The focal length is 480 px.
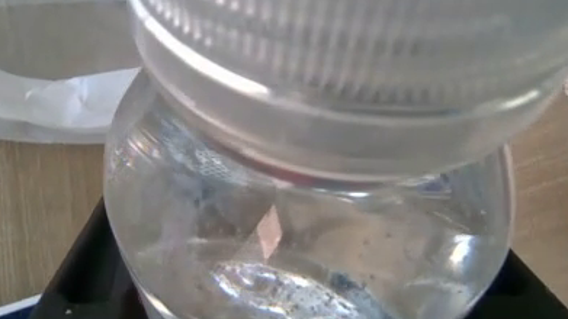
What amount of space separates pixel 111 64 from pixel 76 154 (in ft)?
0.267

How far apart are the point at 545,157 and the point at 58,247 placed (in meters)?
0.260

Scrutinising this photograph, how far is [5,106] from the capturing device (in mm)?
205

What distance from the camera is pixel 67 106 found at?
0.737 feet

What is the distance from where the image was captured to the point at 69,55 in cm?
31.4

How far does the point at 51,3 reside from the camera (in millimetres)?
321

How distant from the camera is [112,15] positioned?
0.360m

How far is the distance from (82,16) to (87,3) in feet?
0.049

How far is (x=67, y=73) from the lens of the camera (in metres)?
0.307

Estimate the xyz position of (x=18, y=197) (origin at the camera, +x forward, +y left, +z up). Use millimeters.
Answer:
(251, 151, -22)

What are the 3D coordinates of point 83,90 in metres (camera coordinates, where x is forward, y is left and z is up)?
(0.235, 0.104, 0.036)

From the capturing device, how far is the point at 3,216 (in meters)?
0.241

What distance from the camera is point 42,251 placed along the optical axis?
249 mm

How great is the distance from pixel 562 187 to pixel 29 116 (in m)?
0.254

